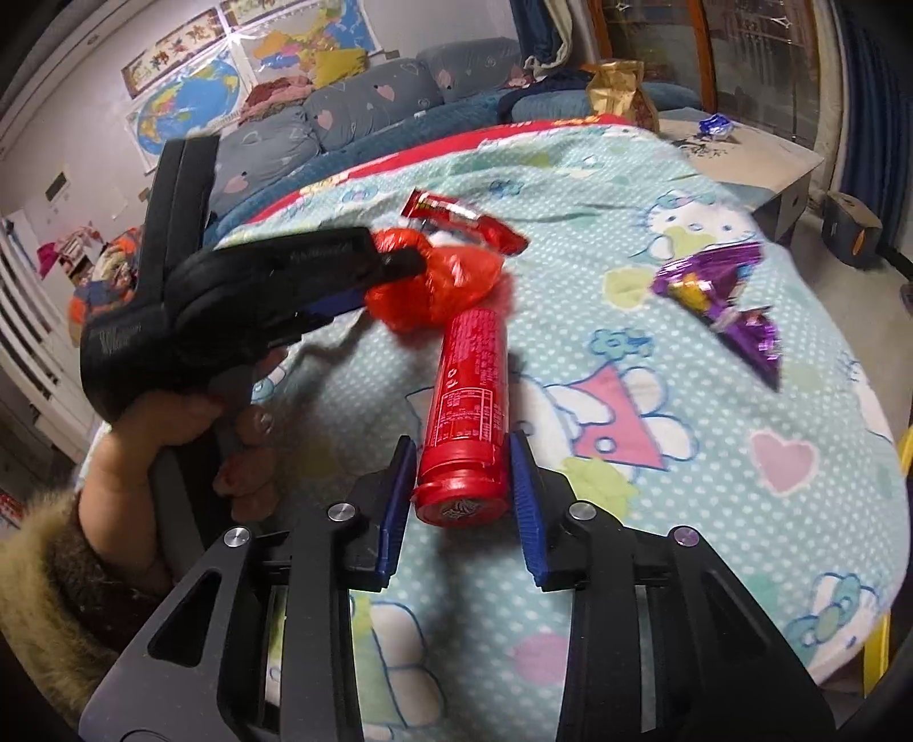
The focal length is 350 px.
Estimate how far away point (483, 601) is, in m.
0.10
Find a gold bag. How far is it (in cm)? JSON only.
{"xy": [617, 92], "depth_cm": 65.3}
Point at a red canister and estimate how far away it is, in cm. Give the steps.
Location: (468, 394)
Opposite edges: (427, 417), (507, 416)
Size in the image = sqrt((507 - 427)^2 + (417 - 416)^2) = 80 px
True size: about 2.8 cm
Distance from the camera = focal length * true size / size in the image = 350 * 2.8 / 80 = 12.2 cm
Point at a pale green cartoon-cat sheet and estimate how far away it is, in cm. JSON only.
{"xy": [714, 514], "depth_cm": 9.3}
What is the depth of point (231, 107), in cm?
170.2
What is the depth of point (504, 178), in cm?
27.7
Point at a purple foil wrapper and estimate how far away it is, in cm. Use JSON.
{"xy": [725, 291], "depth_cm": 12.6}
